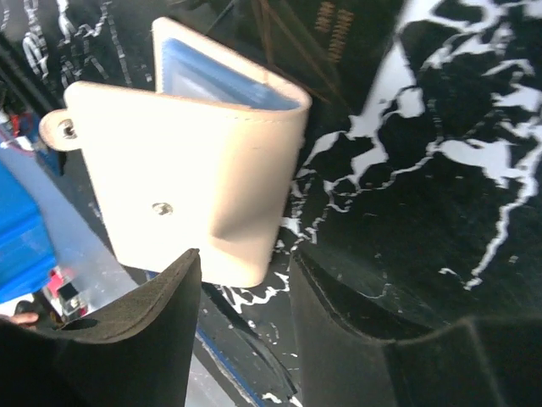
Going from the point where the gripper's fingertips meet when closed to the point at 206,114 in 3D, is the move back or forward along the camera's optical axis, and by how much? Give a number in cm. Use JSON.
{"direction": "back", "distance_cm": 3.7}

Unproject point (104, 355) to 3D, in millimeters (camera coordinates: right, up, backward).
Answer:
(-22, -20, -46)

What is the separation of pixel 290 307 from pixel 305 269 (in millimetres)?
95

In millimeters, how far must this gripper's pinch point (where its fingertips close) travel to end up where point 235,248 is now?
15

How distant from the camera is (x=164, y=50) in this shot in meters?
0.15

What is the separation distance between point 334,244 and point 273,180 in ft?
0.14

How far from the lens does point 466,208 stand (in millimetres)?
111

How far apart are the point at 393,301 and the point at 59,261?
2.178ft

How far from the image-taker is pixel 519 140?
0.09 m

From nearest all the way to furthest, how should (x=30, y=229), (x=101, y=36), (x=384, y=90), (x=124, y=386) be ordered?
(x=124, y=386), (x=384, y=90), (x=101, y=36), (x=30, y=229)

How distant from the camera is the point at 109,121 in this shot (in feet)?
0.38

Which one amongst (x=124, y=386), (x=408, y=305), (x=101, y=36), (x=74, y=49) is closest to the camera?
(x=124, y=386)

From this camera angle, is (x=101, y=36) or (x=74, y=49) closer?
(x=101, y=36)

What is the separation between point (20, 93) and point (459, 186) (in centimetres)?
34.5

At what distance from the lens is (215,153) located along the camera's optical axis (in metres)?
0.12

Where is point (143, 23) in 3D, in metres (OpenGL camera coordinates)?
(-0.057, 0.080, -0.159)

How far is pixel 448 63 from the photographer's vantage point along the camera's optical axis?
94 millimetres

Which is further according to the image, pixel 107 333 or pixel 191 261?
pixel 191 261

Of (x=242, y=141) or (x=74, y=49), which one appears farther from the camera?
(x=74, y=49)

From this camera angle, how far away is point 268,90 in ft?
0.42

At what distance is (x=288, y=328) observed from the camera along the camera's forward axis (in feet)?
0.71

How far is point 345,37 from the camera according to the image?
0.350 ft

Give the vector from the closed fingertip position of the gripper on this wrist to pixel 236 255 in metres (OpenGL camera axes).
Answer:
(-0.005, -0.003, -0.019)

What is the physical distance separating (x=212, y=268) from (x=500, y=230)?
0.383 feet

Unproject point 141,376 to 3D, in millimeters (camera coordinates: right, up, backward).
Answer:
(-22, -30, -61)

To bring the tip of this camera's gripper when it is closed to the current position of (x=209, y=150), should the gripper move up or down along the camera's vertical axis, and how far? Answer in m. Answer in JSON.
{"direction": "up", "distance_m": 0.038}
